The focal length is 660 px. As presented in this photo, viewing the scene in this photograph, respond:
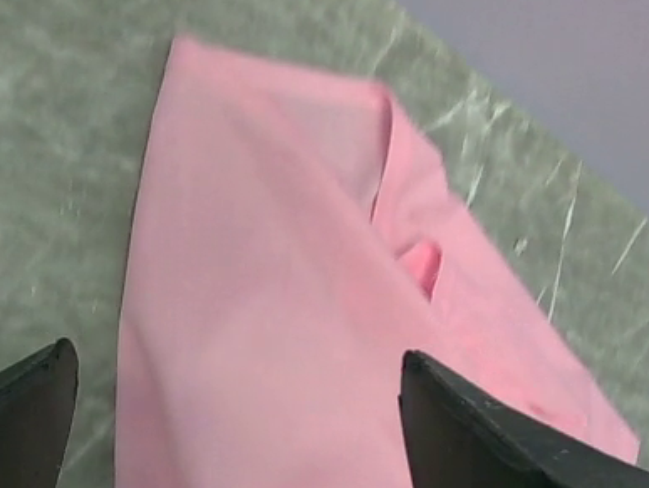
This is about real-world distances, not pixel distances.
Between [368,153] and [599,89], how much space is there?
0.547 ft

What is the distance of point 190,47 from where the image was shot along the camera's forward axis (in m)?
0.357

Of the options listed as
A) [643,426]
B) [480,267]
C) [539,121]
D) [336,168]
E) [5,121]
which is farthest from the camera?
[643,426]

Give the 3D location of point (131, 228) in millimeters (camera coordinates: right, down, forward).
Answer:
(-100, -8, 334)

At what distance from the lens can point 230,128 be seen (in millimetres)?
368

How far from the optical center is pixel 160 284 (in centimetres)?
34.0

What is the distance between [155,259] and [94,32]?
119mm

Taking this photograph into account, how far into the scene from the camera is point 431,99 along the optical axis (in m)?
0.451

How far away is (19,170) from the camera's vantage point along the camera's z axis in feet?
1.002

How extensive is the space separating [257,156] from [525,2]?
18.6 centimetres

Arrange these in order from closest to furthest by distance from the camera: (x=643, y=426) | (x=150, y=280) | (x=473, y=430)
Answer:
(x=473, y=430) < (x=150, y=280) < (x=643, y=426)

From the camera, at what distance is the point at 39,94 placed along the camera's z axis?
313 mm

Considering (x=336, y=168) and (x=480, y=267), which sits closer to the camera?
(x=336, y=168)

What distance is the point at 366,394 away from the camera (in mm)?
408

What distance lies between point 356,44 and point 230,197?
0.436 feet

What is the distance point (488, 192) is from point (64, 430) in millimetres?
389

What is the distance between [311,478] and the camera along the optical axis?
38.2cm

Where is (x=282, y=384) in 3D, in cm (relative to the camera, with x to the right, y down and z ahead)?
(-2.4, 8.2, 37.6)

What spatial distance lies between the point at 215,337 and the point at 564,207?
11.84 inches

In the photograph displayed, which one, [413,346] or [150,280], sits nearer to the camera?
[150,280]

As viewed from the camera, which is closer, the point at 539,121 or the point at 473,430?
the point at 473,430

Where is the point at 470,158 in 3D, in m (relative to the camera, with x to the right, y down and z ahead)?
(0.099, -0.058, 0.468)

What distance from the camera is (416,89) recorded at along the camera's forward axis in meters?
0.445
